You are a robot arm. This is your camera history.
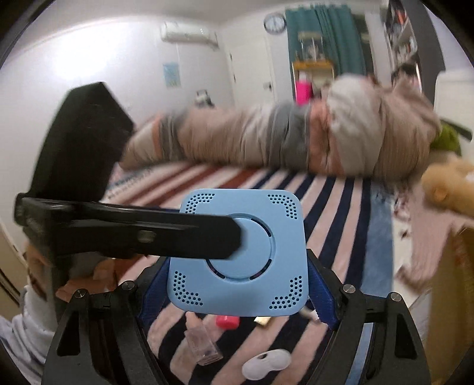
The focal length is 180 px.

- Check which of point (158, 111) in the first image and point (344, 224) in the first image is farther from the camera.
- Between point (158, 111) in the first image and point (344, 224) in the first image, the greater distance from the camera belongs to point (158, 111) in the first image.
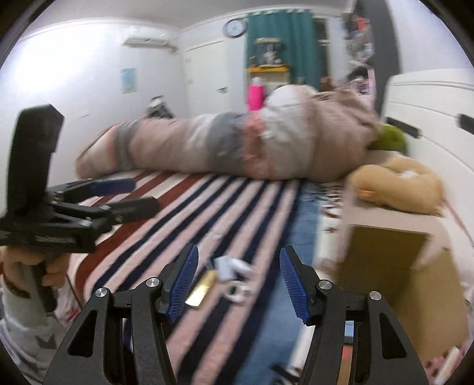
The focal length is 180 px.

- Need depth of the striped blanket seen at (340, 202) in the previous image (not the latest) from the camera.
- The distance from the camera to the striped blanket seen at (340, 202) in the previous image (not the latest) is 447 mm.
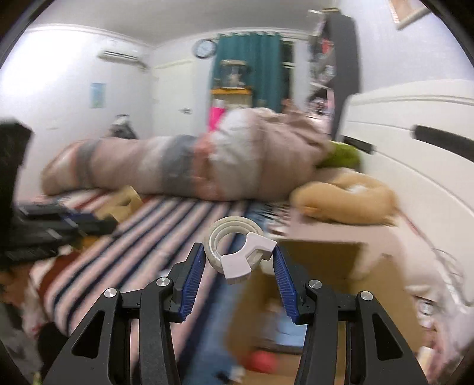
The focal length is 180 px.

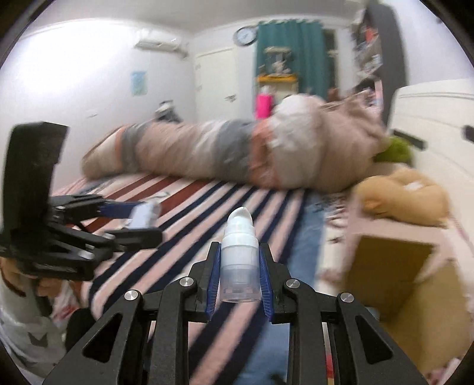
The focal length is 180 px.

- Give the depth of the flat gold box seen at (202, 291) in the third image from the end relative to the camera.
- The flat gold box seen at (202, 291) in the third image from the end appears at a camera distance of 308 mm.
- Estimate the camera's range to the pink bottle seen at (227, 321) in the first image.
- The depth at the pink bottle seen at (227, 321) in the first image is 204 mm.
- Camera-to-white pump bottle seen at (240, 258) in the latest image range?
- The photo places the white pump bottle seen at (240, 258) in the latest image at a depth of 103 mm.
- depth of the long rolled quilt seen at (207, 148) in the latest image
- The depth of the long rolled quilt seen at (207, 148) in the latest image is 687 mm.
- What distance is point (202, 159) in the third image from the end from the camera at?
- The range from the camera to point (202, 159) in the third image from the end is 706 mm.
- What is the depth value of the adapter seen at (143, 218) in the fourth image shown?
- The estimated depth of the adapter seen at (143, 218) in the fourth image shown from the camera is 163 mm.
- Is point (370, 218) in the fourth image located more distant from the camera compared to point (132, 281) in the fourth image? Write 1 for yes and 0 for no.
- 1
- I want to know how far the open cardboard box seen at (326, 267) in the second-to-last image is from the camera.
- The photo places the open cardboard box seen at (326, 267) in the second-to-last image at a depth of 219 mm.
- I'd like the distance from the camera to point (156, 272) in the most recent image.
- From where the picture was taken, point (156, 272) in the most recent image is about 351 mm away.
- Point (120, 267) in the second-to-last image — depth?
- The estimated depth of point (120, 267) in the second-to-last image from the camera is 366 mm.
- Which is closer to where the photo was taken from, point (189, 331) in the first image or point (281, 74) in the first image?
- Weighing point (189, 331) in the first image against point (281, 74) in the first image for camera distance, the nearer is point (189, 331) in the first image.
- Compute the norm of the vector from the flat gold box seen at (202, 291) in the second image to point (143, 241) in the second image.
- The distance from the flat gold box seen at (202, 291) in the second image to point (143, 241) in the second image is 232 mm.
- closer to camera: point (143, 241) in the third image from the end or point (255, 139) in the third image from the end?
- Between point (143, 241) in the third image from the end and point (255, 139) in the third image from the end, the one that comes first in depth is point (143, 241) in the third image from the end.
